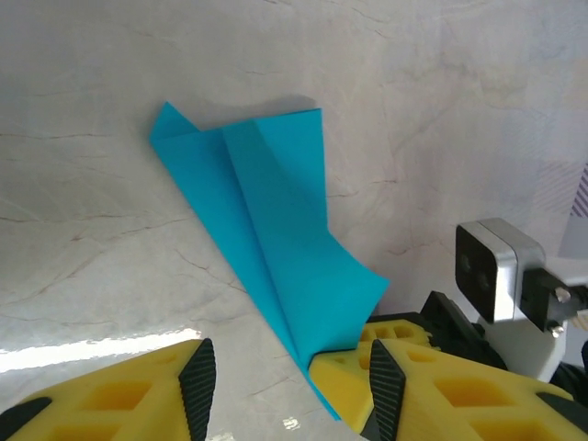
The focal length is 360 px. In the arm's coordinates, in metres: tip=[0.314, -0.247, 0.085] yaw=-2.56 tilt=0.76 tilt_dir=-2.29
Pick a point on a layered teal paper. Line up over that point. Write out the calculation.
Layered teal paper: pixel (250, 176)
Where the gripper would land: (175, 279)
Gap right in the picture ~ 0.029 m
Gap up in the picture ~ 0.038 m
Picture right, in the arm's axes = (cos(yaw), sin(yaw)) = (cos(-2.56), sin(-2.56)) = (-0.836, -0.549)
Picture up, in the arm's axes = (-sin(yaw), cos(yaw)) = (0.549, -0.836)
Move = gap right * picture right + gap up * picture up = 0.029 * (-0.836, -0.549) + 0.038 * (0.549, -0.836) = (-0.003, -0.048) m
New position = tip + move = (0.314, -0.247) + (-0.003, -0.048) = (0.311, -0.295) m
Length of the move = sqrt((-0.003)**2 + (-0.048)**2) = 0.048 m
Lined up before the move (within 0.02 m)? 0.048 >= 0.02, so no
